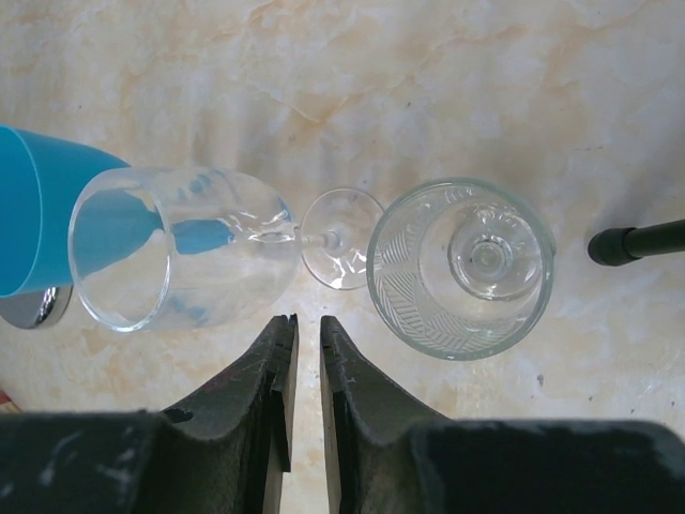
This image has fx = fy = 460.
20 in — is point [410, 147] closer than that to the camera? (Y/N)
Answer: Y
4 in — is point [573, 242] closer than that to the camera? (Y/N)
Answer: N
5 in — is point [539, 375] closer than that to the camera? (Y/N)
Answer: N
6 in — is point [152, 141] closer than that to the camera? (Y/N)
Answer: N
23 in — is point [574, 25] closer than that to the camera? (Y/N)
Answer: Y
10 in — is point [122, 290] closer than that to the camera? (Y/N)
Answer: Y
